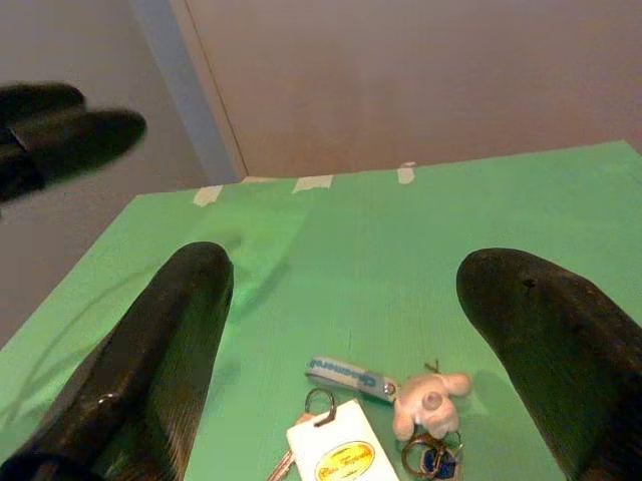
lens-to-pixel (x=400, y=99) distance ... 77.6 centimeters
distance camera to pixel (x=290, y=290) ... 35.3 centimeters
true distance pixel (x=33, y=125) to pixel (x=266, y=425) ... 20.8 centimeters
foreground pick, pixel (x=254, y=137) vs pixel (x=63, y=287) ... Pixel (x=63, y=287)
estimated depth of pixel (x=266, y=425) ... 25.8 centimeters
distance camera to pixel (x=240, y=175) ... 101.4 centimeters
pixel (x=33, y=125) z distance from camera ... 16.7 centimeters
